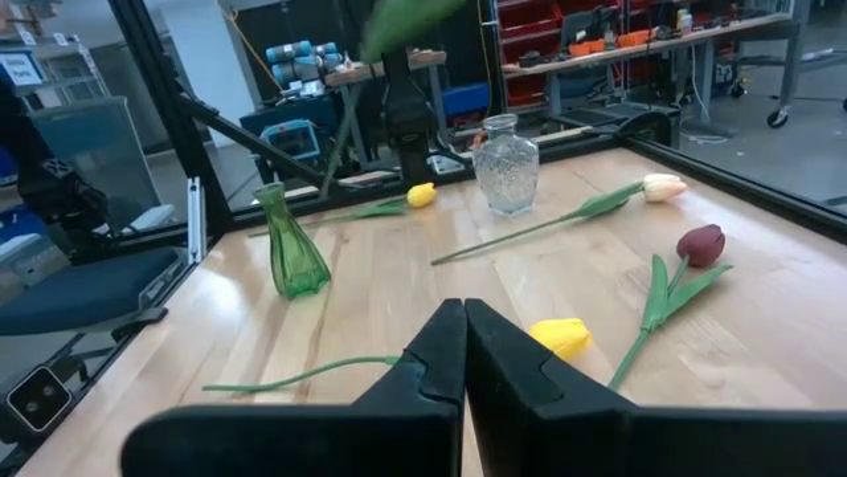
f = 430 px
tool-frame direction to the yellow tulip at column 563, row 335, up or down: down
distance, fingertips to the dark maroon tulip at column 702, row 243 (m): 0.368
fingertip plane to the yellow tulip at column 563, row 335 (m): 0.165
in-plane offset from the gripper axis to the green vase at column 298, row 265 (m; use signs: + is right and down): (-0.158, 0.145)
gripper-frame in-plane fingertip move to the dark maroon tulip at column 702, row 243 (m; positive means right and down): (0.241, 0.082)
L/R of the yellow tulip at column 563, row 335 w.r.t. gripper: right
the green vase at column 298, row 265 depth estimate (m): 0.495
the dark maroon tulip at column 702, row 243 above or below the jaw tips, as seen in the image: above
